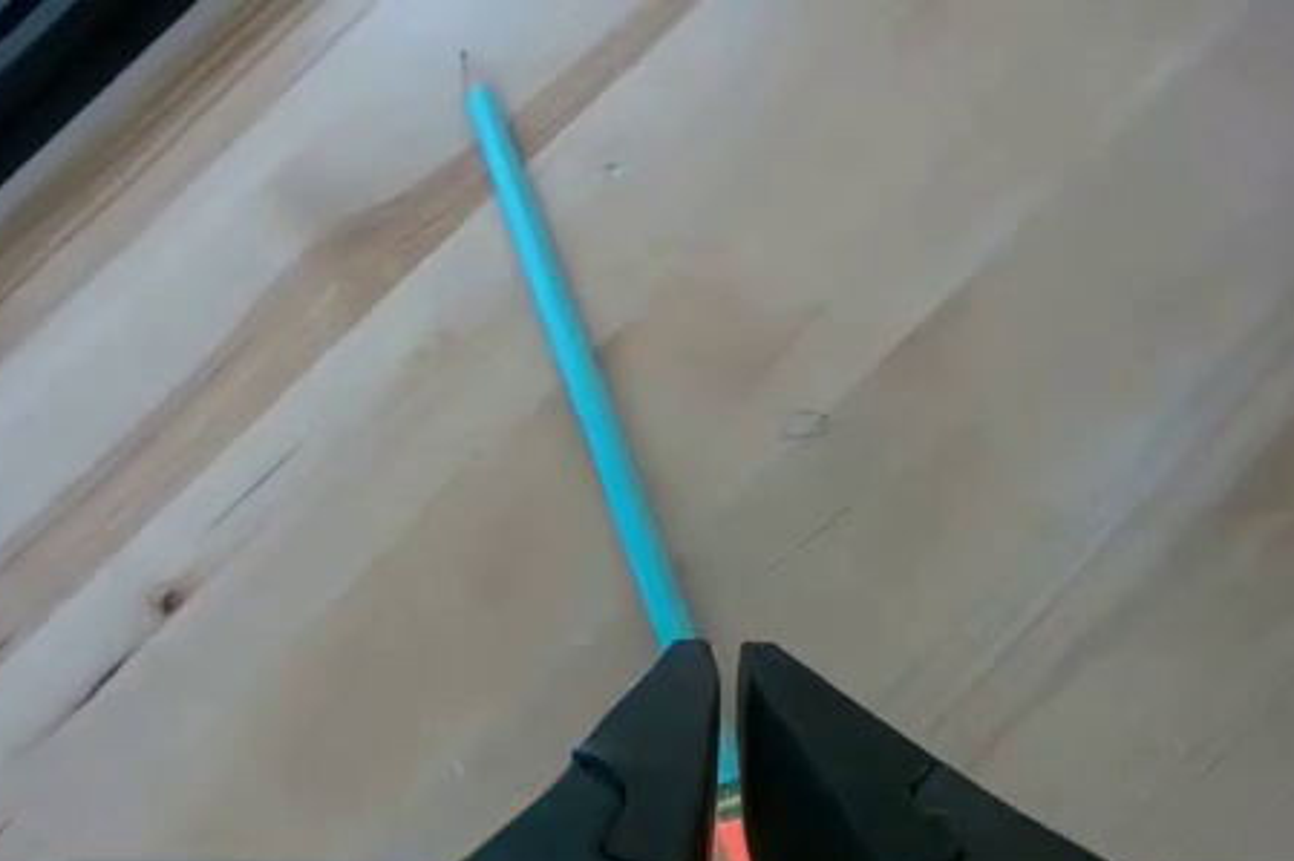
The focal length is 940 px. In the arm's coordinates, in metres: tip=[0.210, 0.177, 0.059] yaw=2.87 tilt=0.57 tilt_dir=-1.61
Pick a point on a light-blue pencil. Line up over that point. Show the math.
Light-blue pencil: at (566, 344)
Where the gripper would land: (763, 700)
Offset right in the picture ≈ -0.037 m
Offset up in the picture ≈ 0.071 m
Picture right, in the arm's axes = (cos(yaw), sin(yaw)) = (cos(2.87), sin(2.87)) = (-0.963, 0.268)
Picture up, in the arm's axes = (-sin(yaw), cos(yaw)) = (-0.268, -0.963)
Move = offset right × picture right + offset up × picture up = -0.037 × (-0.963, 0.268) + 0.071 × (-0.268, -0.963) = (0.017, -0.078) m
New position = tip + move = (0.210, 0.177) + (0.017, -0.078) = (0.227, 0.099) m
Distance to move = √(0.017² + (-0.078)²) = 0.080 m
Lined up before moving (within 0.02 m)? 0.080 ≥ 0.02, so no
